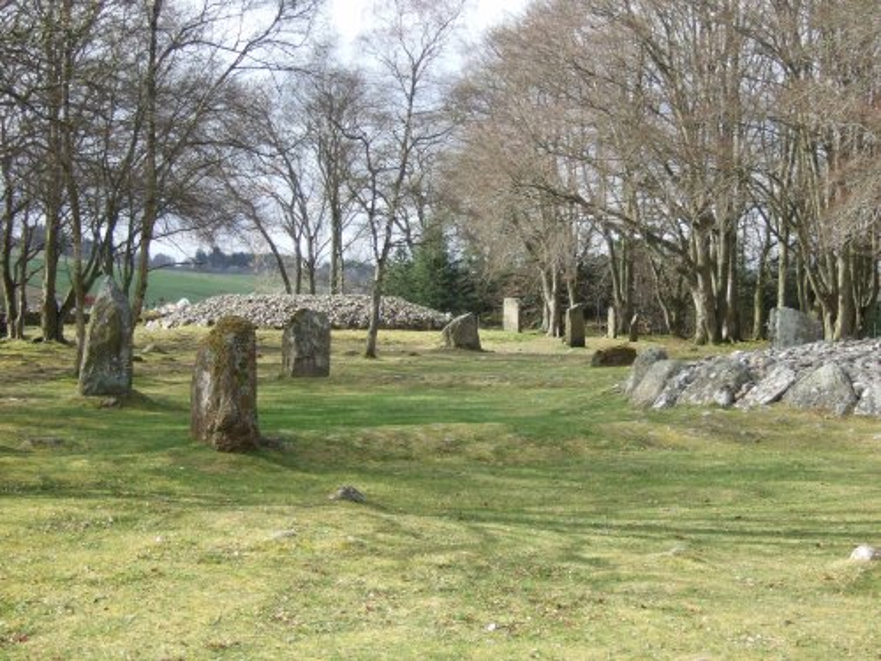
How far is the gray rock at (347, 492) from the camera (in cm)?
1055.5
